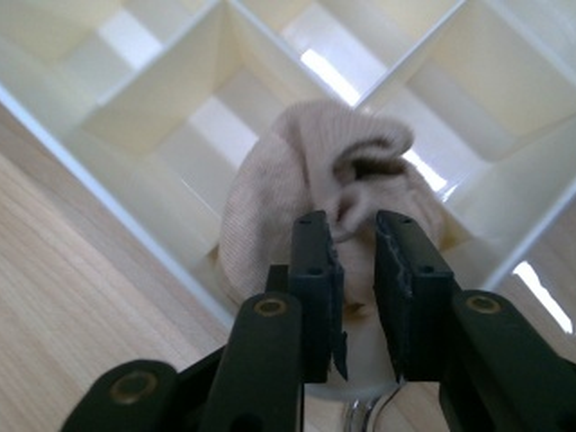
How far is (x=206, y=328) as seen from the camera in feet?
0.552

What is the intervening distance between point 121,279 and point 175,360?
41mm

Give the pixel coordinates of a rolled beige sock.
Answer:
[324, 189]

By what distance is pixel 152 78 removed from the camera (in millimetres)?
139

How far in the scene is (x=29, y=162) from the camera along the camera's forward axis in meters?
0.177

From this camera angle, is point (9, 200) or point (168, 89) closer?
point (168, 89)

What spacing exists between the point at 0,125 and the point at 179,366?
130mm

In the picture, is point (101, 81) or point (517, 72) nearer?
point (517, 72)

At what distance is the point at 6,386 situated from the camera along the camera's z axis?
168mm

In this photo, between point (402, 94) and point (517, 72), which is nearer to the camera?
point (517, 72)

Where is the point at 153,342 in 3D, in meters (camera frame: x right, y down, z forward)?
(-0.056, 0.053, 0.168)

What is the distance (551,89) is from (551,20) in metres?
0.065

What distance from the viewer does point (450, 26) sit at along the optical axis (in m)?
0.148

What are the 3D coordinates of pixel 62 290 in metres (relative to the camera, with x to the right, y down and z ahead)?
(-0.094, 0.031, 0.171)

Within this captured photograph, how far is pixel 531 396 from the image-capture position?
45 mm

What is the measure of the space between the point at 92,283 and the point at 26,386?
48mm

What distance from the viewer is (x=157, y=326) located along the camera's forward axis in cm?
16.9

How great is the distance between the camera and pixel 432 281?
69 mm
